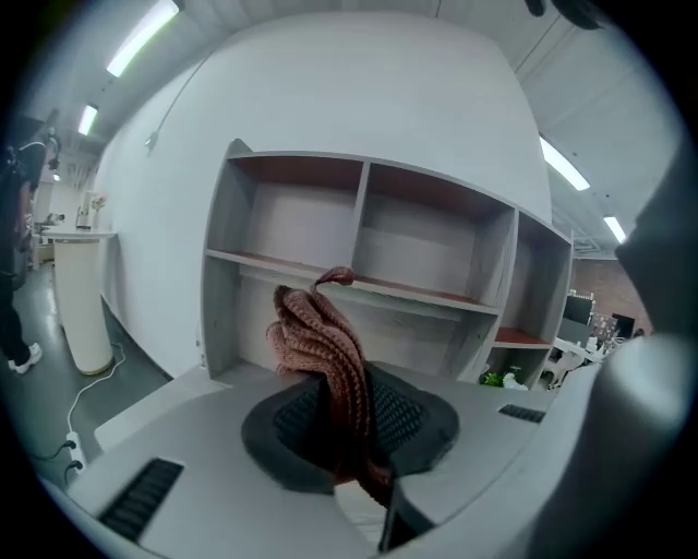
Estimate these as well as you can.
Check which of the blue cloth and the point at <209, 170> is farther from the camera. I can't spot any blue cloth.
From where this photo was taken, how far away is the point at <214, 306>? approximately 33.4cm
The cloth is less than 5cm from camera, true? no
